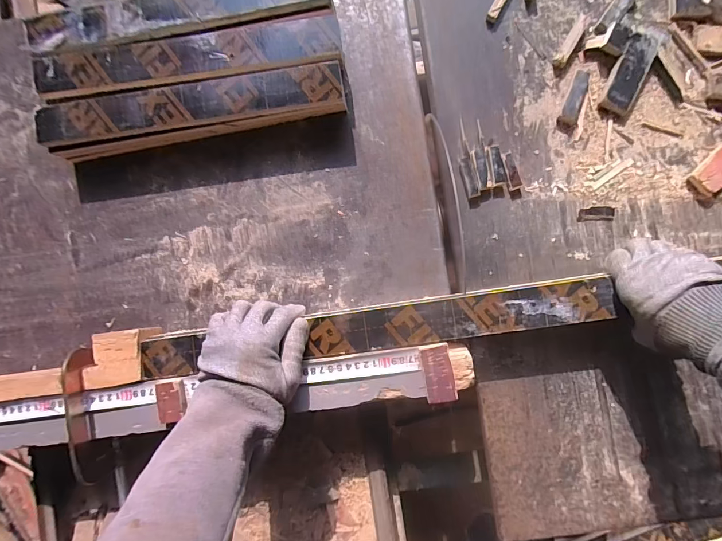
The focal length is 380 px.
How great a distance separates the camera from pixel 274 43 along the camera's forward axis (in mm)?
449

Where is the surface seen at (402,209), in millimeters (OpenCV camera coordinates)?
(53, -77, 487)

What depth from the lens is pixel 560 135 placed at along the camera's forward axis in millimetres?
483

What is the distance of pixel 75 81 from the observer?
1.529ft

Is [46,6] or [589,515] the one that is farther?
[46,6]

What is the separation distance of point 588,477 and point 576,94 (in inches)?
18.43

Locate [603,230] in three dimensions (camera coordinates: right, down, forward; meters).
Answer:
(0.302, -0.049, 0.474)

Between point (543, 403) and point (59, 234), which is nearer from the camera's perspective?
point (543, 403)

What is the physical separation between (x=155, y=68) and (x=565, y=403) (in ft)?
2.093

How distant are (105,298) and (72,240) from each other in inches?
3.65

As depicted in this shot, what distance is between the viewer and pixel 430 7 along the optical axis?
1.634 ft

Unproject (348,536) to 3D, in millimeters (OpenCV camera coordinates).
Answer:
(-17, 367, 519)

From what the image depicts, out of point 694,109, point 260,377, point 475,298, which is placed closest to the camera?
point 260,377

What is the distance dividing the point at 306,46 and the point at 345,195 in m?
0.174

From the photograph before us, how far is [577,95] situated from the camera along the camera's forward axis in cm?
47.1

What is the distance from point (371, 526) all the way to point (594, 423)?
1.058 feet

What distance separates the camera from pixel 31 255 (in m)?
0.518

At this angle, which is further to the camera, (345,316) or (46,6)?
(46,6)

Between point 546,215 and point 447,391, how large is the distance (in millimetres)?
254

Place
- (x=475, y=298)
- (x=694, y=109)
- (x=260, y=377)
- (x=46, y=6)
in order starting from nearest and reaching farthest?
1. (x=260, y=377)
2. (x=475, y=298)
3. (x=694, y=109)
4. (x=46, y=6)

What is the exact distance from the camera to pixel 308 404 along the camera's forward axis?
0.425 m

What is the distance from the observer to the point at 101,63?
467 millimetres

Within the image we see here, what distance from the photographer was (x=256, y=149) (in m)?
0.504
